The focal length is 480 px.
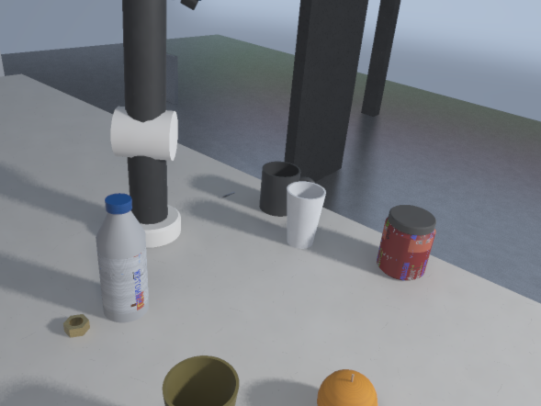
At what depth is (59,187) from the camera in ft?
3.12

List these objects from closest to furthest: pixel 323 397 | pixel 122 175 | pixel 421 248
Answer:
1. pixel 323 397
2. pixel 421 248
3. pixel 122 175

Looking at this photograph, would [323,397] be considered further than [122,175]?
No

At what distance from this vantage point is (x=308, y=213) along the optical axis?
2.586ft

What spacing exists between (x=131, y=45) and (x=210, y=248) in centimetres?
33.4

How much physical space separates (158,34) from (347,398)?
1.736 ft

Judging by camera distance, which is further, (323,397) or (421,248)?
(421,248)

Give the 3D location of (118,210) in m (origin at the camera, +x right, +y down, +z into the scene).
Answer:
(-0.178, 0.009, 0.584)

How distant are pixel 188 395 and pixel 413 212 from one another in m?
0.45

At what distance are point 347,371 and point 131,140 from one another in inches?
17.34

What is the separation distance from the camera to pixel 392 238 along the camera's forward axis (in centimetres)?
74.4

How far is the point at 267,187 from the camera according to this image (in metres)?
0.90

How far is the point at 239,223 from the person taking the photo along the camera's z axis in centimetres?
88.7

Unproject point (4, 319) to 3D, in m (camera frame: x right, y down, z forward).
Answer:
(-0.336, 0.147, 0.642)

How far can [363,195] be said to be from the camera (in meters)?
2.76

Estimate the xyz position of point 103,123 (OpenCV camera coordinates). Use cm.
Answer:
(-42.3, -20.2, 126.5)

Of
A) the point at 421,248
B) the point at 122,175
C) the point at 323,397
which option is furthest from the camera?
the point at 122,175

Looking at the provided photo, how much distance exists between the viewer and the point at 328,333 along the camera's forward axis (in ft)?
2.15

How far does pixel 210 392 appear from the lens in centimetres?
48.6

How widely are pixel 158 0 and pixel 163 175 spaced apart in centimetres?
25.7

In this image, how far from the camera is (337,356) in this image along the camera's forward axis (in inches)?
24.35

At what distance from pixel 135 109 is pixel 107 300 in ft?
0.89
